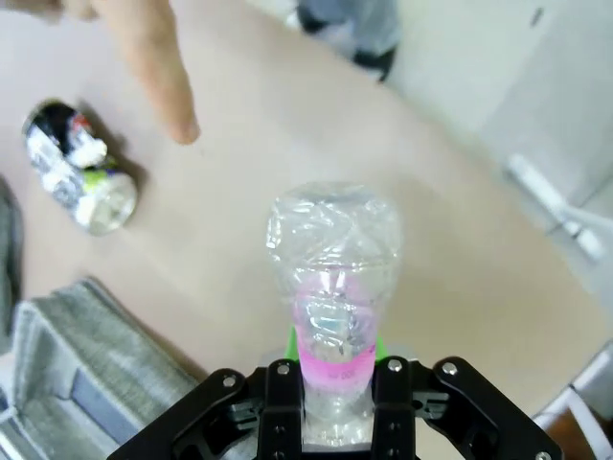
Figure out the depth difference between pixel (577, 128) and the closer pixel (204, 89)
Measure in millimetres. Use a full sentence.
Pixel (577, 128) is farther from the camera than pixel (204, 89) by 668 mm.

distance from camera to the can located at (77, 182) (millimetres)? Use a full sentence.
In camera coordinates, the can located at (77, 182) has a depth of 198 mm.

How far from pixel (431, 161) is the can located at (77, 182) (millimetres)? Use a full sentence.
The actual distance between the can located at (77, 182) and pixel (431, 161) is close to 225 mm.

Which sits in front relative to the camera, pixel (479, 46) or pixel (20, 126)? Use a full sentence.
Of pixel (20, 126) and pixel (479, 46), the one nearer the lens is pixel (20, 126).

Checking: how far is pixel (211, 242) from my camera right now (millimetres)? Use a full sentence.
The range from the camera to pixel (211, 242) is 225 mm.

